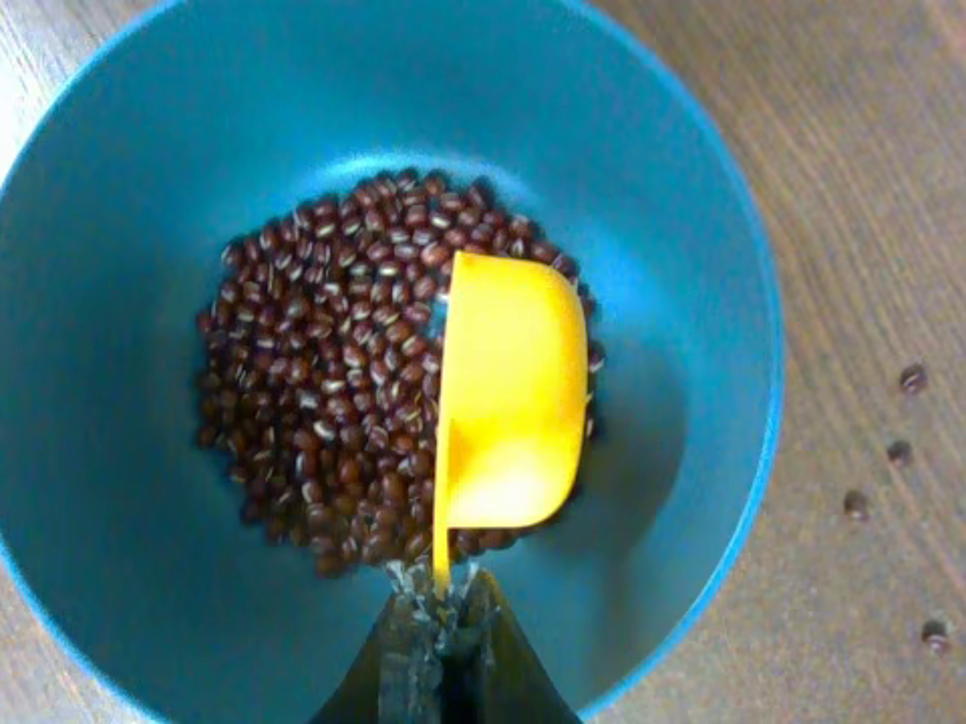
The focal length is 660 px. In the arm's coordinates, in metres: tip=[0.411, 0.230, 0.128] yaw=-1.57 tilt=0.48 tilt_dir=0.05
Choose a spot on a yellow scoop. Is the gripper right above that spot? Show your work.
Yellow scoop: at (514, 373)
Where the gripper would land: (469, 480)
Offset right in the picture ≈ 0.010 m
Offset up in the picture ≈ 0.035 m
Picture right, in the arm's axes = (cos(yaw), sin(yaw)) = (cos(-1.57), sin(-1.57)) = (0.001, -1.000)
Picture up, in the arm's axes = (-sin(yaw), cos(yaw)) = (1.000, 0.001)
Move = offset right * picture right + offset up * picture up = 0.010 * (0.001, -1.000) + 0.035 * (1.000, 0.001) = (0.035, -0.010) m
Target = tip + move = (0.411, 0.230) + (0.035, -0.010) = (0.446, 0.220) m
Distance to move = sqrt(0.035^2 + (-0.010)^2) = 0.036 m
Lined up (within 0.02 m)? 0.036 >= 0.02, so no
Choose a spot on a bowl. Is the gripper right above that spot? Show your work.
Bowl: at (389, 103)
Where the gripper would land: (469, 480)
Offset right in the picture ≈ -0.020 m
Offset up in the picture ≈ 0.107 m
Picture right, in the arm's axes = (cos(yaw), sin(yaw)) = (cos(-1.57), sin(-1.57)) = (0.001, -1.000)
Picture up, in the arm's axes = (-sin(yaw), cos(yaw)) = (1.000, 0.001)
Move = offset right * picture right + offset up * picture up = -0.020 * (0.001, -1.000) + 0.107 * (1.000, 0.001) = (0.107, 0.020) m
Target = tip + move = (0.411, 0.230) + (0.107, 0.020) = (0.518, 0.250) m
Distance to move = sqrt(0.107^2 + 0.020^2) = 0.109 m
Lined up (within 0.02 m)? 0.109 >= 0.02, so no
